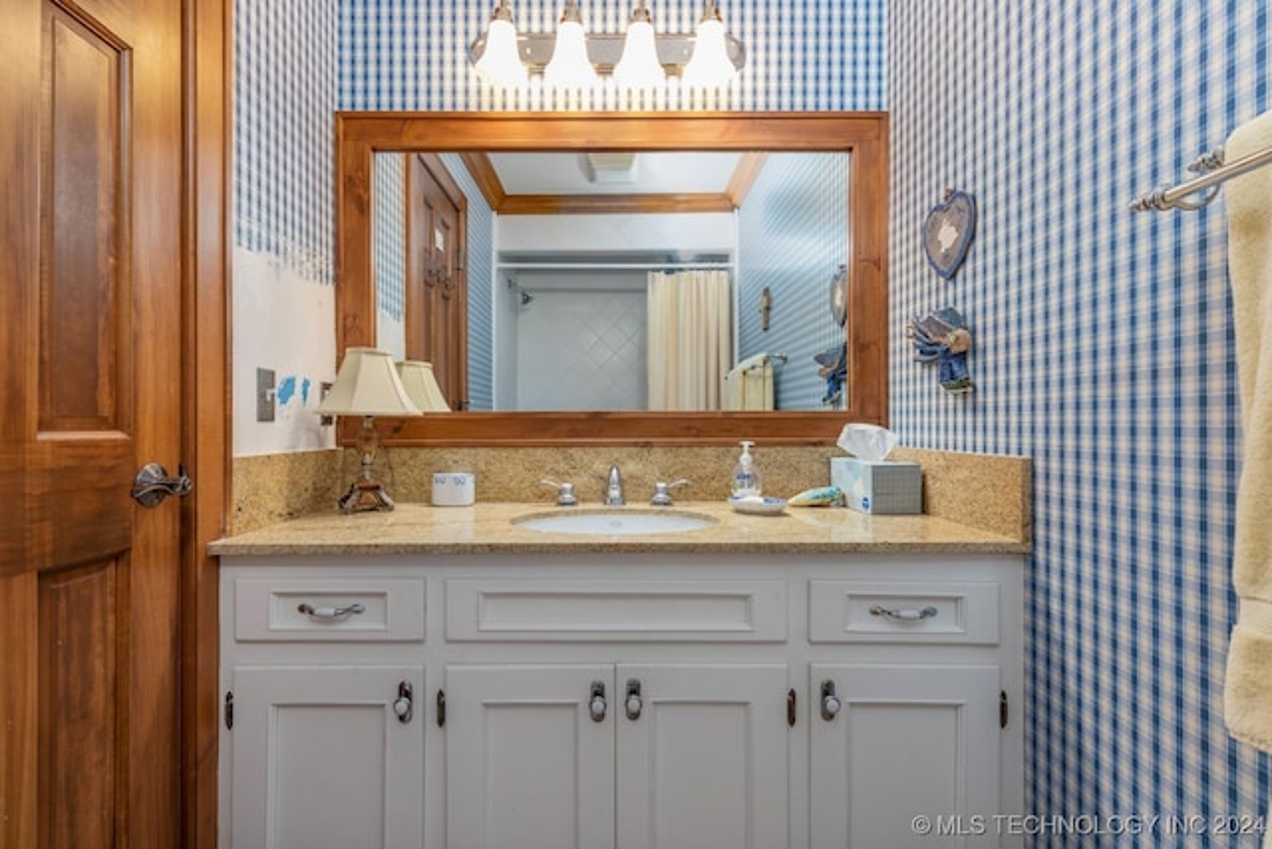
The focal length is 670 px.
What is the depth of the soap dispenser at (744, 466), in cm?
167.3
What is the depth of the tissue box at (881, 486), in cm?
151.9
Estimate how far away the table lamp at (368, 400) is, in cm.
152.7
